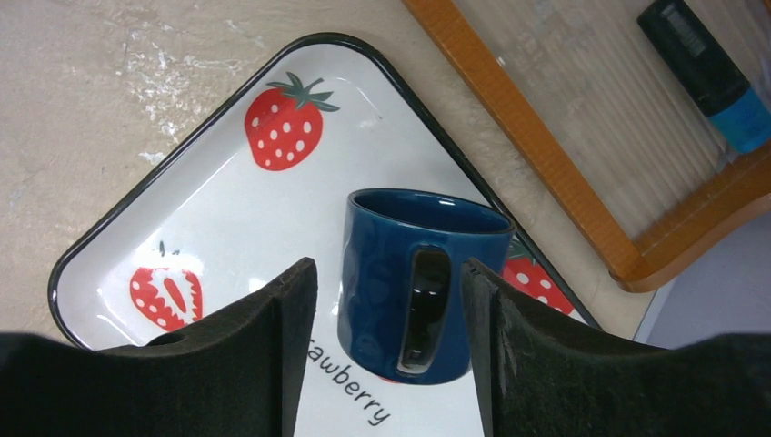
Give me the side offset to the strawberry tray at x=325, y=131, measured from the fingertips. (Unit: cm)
left by 4.0
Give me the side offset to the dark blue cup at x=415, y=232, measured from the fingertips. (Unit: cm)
right by 1.2
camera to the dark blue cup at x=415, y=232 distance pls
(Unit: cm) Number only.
17.5
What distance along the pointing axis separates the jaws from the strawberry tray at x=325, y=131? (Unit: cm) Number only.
11.7
